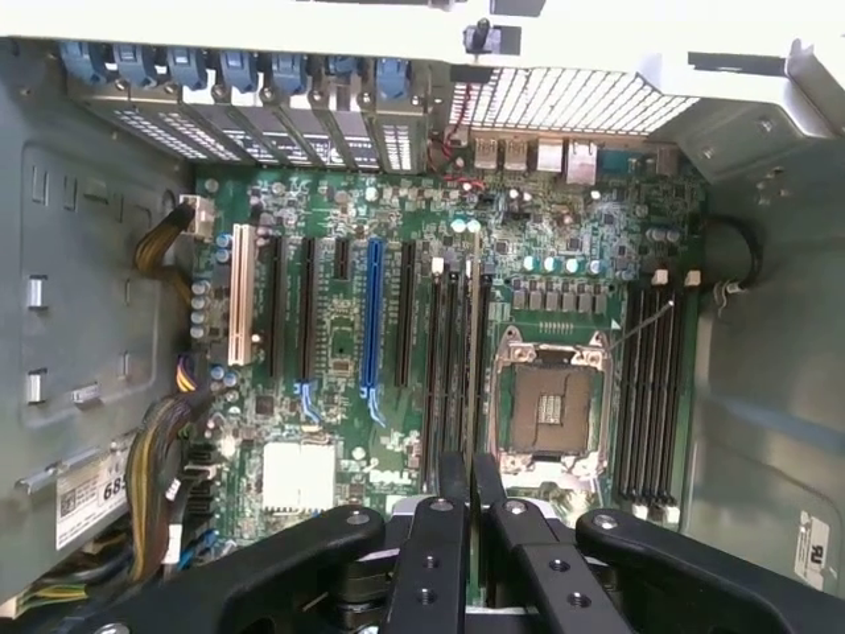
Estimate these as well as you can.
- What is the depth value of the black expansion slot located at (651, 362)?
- approx. 13.0 inches
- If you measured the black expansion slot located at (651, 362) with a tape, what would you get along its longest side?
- approx. 5.4 inches
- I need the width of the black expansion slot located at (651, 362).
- approx. 1.4 inches
